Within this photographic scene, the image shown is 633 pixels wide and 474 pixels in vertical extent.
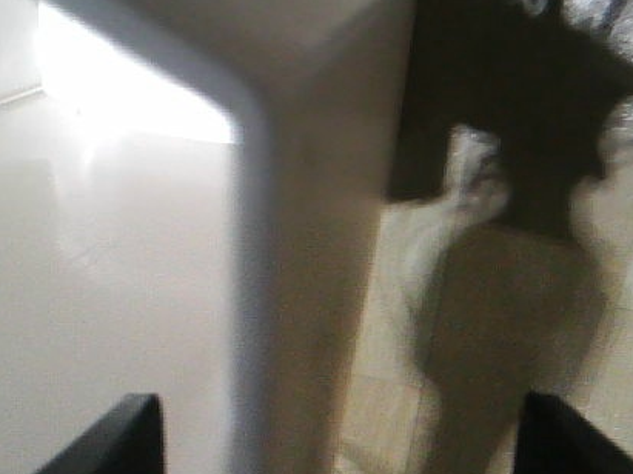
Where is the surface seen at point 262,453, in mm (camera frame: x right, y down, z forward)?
(-8, 34, 119)

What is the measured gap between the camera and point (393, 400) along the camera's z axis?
72.2 cm

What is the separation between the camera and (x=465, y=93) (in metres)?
0.62

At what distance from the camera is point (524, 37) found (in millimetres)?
589

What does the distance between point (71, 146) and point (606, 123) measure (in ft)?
1.29

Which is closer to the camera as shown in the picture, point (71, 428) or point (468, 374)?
point (71, 428)

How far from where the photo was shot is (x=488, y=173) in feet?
2.07

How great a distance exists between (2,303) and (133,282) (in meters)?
0.07

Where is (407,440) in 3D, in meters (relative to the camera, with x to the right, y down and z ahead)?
(0.088, 0.197, 0.730)

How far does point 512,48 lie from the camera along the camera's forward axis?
1.951ft

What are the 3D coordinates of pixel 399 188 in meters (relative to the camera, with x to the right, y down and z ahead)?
(0.072, -0.042, 0.655)

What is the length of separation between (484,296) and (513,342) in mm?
50

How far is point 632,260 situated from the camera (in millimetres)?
616

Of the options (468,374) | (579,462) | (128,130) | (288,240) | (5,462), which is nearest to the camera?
(579,462)

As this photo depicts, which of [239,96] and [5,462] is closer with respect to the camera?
[239,96]

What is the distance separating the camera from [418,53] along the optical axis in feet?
2.02

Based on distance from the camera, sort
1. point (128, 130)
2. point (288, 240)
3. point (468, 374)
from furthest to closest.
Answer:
point (468, 374) > point (128, 130) > point (288, 240)

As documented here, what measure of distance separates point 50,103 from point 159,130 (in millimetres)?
81

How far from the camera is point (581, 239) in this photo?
0.62m

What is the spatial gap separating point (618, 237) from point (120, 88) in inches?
16.02

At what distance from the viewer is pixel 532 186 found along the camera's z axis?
24.49 inches

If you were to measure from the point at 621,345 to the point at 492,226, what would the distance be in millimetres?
148

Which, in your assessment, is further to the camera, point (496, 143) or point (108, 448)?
point (496, 143)
